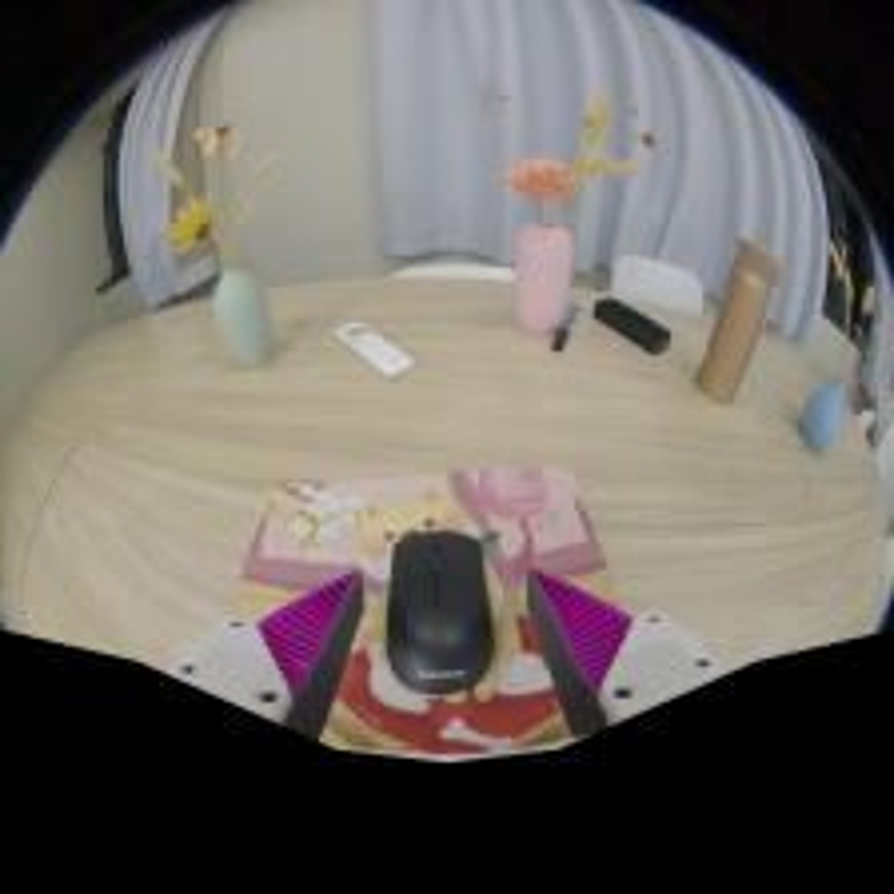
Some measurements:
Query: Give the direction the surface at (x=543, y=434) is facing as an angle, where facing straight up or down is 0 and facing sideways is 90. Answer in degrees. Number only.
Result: 0
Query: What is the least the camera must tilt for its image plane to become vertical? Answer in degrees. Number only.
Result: 46
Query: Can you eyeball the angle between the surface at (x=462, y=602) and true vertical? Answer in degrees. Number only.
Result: 71
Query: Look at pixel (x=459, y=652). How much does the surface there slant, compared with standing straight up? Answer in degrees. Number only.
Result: 62
